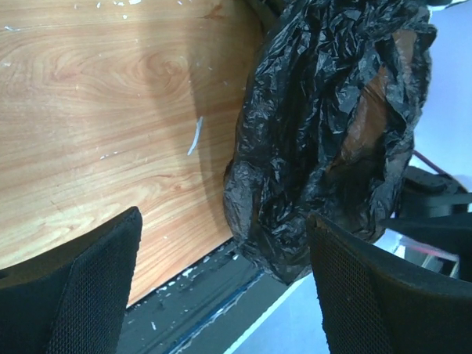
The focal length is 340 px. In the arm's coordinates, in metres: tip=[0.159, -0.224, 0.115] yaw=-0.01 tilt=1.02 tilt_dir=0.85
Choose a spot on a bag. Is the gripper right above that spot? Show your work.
Bag: pixel (337, 84)
Going straight down, the gripper lands at: (102, 178)
Gap right in the image ≈ 0.145 m
Gap up in the image ≈ 0.066 m
Image right, in the arm's axes = (cos(yaw), sin(yaw)) = (cos(-0.01), sin(-0.01)) = (1.000, -0.010)
Image up, in the arm's axes = (-sin(yaw), cos(yaw)) = (0.010, 1.000)
Move = gap right × image right + gap up × image up = 0.145 × (1.000, -0.010) + 0.066 × (0.010, 1.000) = (0.146, 0.065) m
Target = tip + move = (0.159, -0.224) + (0.146, 0.065) = (0.305, -0.159) m
Length of the move = √(0.146² + 0.065²) = 0.160 m
Lined up (within 0.02 m)? 0.160 ≥ 0.02, so no
